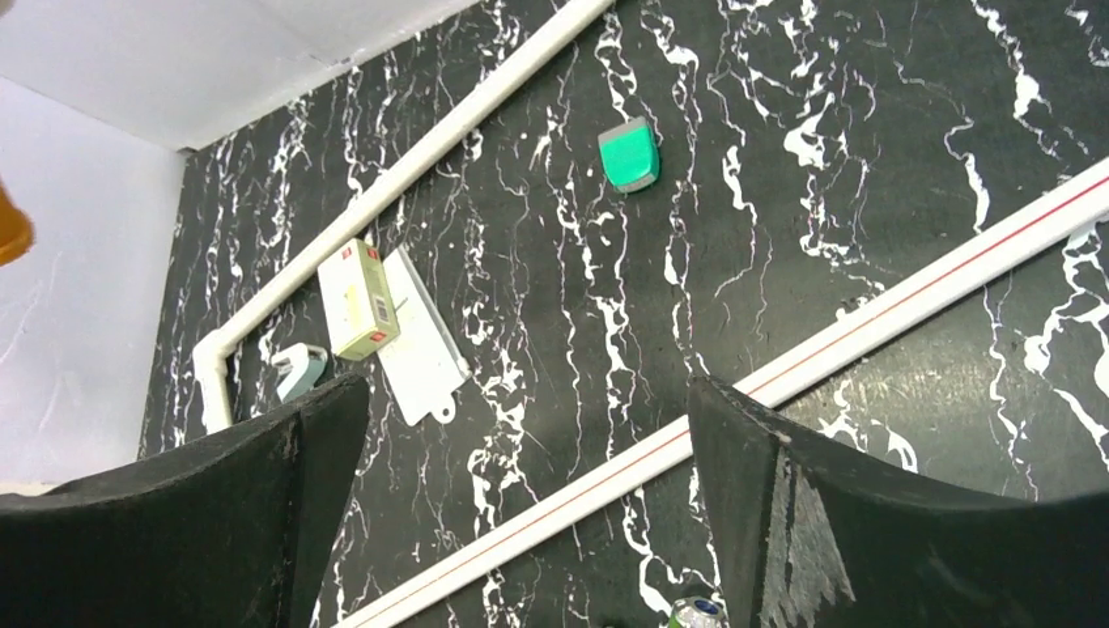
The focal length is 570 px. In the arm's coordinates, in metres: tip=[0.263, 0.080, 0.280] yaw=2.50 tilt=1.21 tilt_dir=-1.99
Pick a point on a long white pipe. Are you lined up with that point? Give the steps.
Long white pipe: at (1073, 206)
Spot straight below the gripper: (752, 440)
Error right in the picture ≈ 0.185 m
Error up in the picture ≈ 0.115 m
Picture right, in the arm's axes = (cos(yaw), sin(yaw)) = (cos(2.50), sin(2.50)) = (-0.801, 0.598)
Picture up, in the arm's axes = (-sin(yaw), cos(yaw)) = (-0.598, -0.801)
Move = error right × picture right + error up × picture up = 0.185 × (-0.801, 0.598) + 0.115 × (-0.598, -0.801) = (-0.217, 0.019) m
New position = tip + move = (0.263, 0.080) + (-0.217, 0.019) = (0.046, 0.099) m
Length of the move = √((-0.217)² + 0.019²) = 0.218 m
Lined up (within 0.02 m)? 0.218 ≥ 0.02, so no
